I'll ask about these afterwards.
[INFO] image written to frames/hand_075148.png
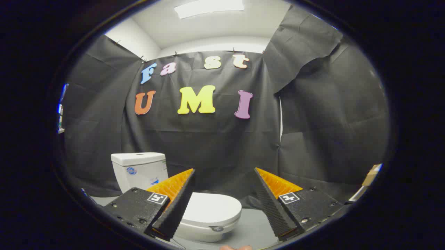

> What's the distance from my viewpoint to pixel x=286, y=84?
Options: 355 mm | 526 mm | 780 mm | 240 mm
780 mm
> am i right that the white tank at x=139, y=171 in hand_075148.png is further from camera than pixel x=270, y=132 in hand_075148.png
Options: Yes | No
No
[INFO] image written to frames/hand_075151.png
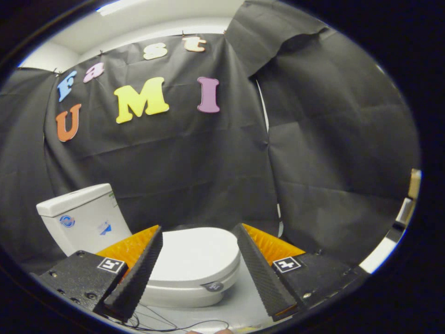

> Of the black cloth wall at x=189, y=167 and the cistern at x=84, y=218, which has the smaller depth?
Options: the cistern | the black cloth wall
the cistern
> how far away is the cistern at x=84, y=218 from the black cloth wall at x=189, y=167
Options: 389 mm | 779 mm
779 mm
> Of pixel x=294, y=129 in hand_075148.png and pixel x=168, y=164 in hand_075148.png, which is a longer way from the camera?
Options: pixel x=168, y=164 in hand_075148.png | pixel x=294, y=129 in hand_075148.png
pixel x=168, y=164 in hand_075148.png
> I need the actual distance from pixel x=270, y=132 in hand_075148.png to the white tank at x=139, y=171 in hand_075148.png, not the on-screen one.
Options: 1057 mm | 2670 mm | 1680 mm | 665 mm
1057 mm
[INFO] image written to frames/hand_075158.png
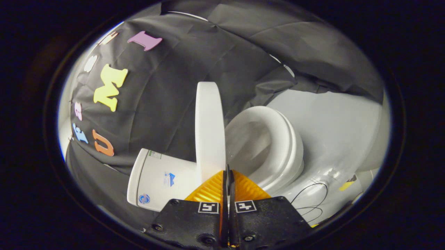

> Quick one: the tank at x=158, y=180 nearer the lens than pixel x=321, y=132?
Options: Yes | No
Yes
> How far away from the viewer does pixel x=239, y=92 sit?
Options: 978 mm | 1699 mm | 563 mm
978 mm
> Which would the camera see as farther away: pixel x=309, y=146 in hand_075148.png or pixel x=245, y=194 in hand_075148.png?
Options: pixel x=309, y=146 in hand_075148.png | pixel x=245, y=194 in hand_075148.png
pixel x=245, y=194 in hand_075148.png
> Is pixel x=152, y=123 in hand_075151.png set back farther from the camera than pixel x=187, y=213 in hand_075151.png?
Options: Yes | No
No
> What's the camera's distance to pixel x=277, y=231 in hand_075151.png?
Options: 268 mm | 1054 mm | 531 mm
1054 mm
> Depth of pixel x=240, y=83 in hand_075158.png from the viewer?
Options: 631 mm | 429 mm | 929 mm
929 mm
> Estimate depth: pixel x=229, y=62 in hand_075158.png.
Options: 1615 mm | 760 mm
760 mm
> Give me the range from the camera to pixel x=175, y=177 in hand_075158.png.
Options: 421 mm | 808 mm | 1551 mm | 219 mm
421 mm
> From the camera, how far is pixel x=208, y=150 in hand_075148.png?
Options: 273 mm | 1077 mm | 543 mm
1077 mm
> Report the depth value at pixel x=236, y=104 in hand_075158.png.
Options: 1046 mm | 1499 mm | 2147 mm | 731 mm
1046 mm
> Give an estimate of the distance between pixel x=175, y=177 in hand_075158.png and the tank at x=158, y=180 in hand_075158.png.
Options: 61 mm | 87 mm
87 mm
